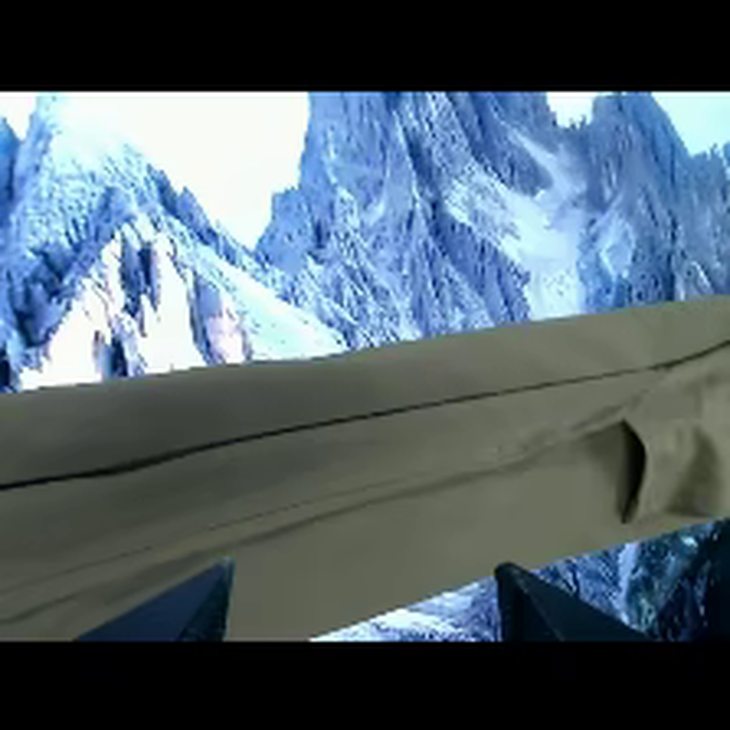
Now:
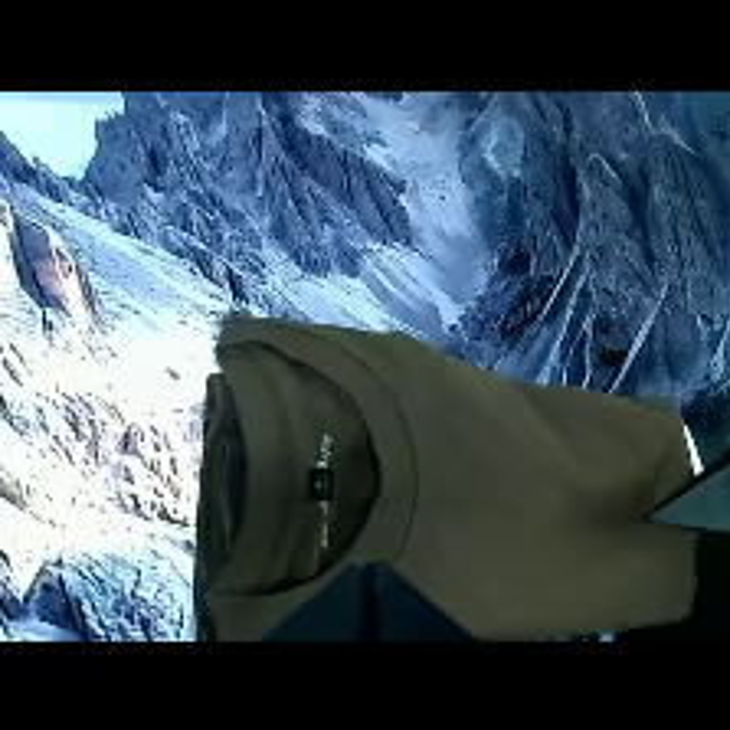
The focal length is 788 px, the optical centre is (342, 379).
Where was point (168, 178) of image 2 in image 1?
[328, 251]
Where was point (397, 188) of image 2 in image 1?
[522, 279]
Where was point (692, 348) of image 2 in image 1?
out of view
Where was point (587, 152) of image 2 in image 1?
[687, 259]
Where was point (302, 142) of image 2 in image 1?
[447, 228]
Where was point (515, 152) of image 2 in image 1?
[627, 254]
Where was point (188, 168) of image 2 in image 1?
[346, 244]
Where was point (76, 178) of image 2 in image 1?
[251, 245]
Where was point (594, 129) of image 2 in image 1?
[695, 237]
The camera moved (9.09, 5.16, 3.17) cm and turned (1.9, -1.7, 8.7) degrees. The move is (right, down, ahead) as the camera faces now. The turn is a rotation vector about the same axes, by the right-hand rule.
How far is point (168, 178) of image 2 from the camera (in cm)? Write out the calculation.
Same point in image 1: (328, 251)
Lens distortion: small
With the camera's turn undone = (328, 251) rotated by (-1.9, 1.7, -8.7) degrees = (334, 279)
Disparity in x = 334 - 168 = 166 px
Pixels from centre = 334 - 342 = -8 px
Depth = (focal length · move right - pixels from centre · move ahead) / disparity = (788 · 9.09 - (-8) · 3.17) / 166 = (7162.92 - (-25.36)) / 166 = 7188.28 / 166 = 43.3 cm
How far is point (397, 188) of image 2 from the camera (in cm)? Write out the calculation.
Same point in image 1: (522, 279)
Lens distortion: small
With the camera's turn undone = (522, 279) rotated by (-1.9, 1.7, -8.7) degrees = (531, 277)
Disparity in x = 531 - 397 = 134 px
Pixels from centre = 531 - 342 = 189 px
Depth = (focal length · move right - pixels from centre · move ahead) / disparity = (788 · 9.09 - 189 · 3.17) / 134 = (7162.92 - 599.13) / 134 = 6563.79 / 134 = 49.0 cm
